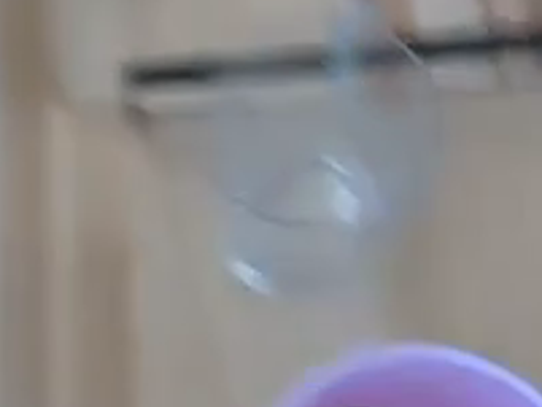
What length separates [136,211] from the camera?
52.1 cm

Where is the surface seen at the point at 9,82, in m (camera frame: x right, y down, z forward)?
(-0.168, -0.080, 0.553)

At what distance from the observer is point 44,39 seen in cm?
56.7

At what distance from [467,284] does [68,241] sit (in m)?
0.222

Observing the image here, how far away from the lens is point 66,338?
487 millimetres

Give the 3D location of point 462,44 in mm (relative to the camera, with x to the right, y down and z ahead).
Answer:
(105, -91, 566)

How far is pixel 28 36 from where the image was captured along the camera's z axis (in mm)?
568

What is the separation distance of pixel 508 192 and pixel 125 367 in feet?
0.765

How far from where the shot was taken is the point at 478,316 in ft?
1.652

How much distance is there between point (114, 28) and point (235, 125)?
106 mm

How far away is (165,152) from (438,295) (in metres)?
0.174

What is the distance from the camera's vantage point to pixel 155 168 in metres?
0.532

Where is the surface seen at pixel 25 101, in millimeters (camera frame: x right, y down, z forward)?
(-156, -67, 548)

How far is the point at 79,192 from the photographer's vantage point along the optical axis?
0.524 metres

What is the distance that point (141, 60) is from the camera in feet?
1.844

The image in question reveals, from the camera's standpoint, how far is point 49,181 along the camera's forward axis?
526 millimetres
